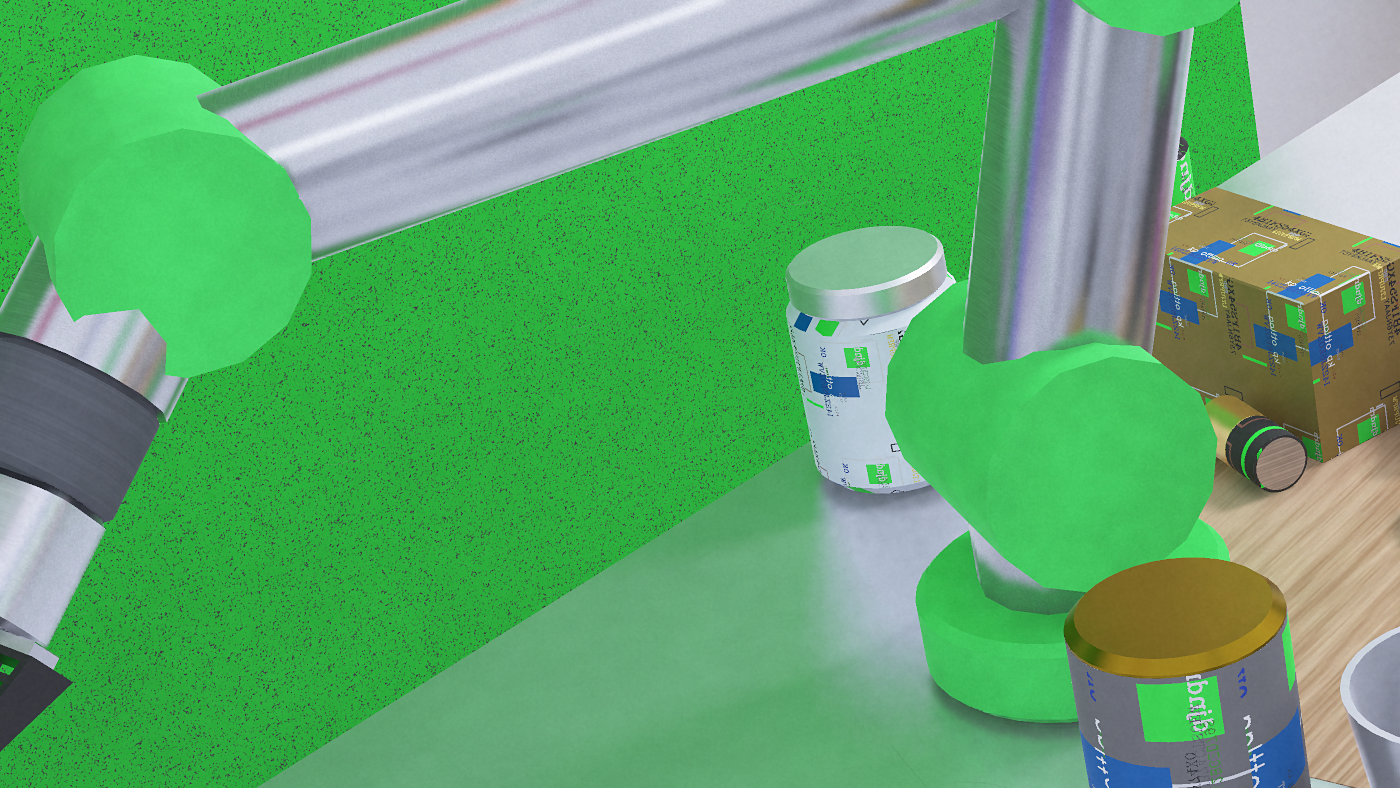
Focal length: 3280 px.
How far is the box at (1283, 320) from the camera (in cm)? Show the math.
True size ≈ 8.8 cm
Opposite edges: (1255, 409), (1316, 219)
Size in pixels = √((1316 - 1255)² + (409 - 219)²) = 200 px
Depth = focal length × true size / size in pixels = 3280 × 8.8 / 200 = 144.3 cm
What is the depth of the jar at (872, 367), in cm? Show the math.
True size ≈ 11.8 cm
Opposite edges: (869, 227), (875, 493)
Size in pixels = √((875 - 869)² + (493 - 227)²) = 266 px
Depth = focal length × true size / size in pixels = 3280 × 11.8 / 266 = 145.5 cm
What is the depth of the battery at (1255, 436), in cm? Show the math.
True size ≈ 2.6 cm
Opposite edges: (1234, 469), (1268, 418)
Size in pixels = √((1268 - 1234)² + (469 - 418)²) = 61 px
Depth = focal length × true size / size in pixels = 3280 × 2.6 / 61 = 139.8 cm
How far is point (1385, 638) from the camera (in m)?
1.099
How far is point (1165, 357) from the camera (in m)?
1.457
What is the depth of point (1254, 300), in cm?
138.4
